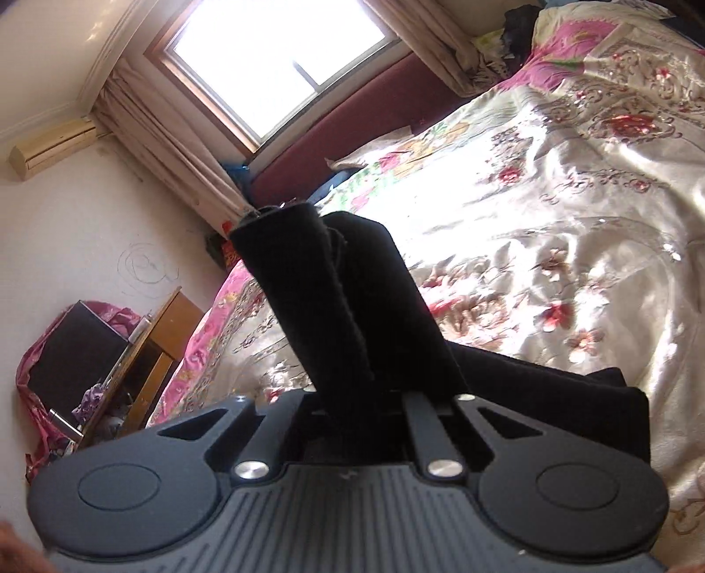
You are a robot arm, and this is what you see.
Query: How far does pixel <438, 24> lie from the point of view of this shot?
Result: Approximately 4.3 feet
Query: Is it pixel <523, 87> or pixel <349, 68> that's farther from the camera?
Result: Pixel <349, 68>
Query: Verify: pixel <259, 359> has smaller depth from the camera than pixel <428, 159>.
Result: Yep
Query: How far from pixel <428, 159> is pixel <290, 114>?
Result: Approximately 5.6 feet
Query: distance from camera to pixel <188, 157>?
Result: Approximately 6.4 feet
